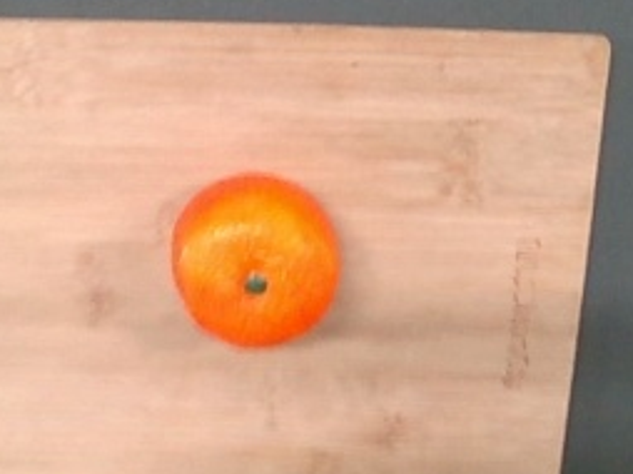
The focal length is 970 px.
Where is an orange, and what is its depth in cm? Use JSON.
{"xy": [257, 260], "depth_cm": 36.4}
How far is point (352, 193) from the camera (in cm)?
41.1
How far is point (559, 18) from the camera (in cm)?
40.3
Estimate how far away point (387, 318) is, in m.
0.428
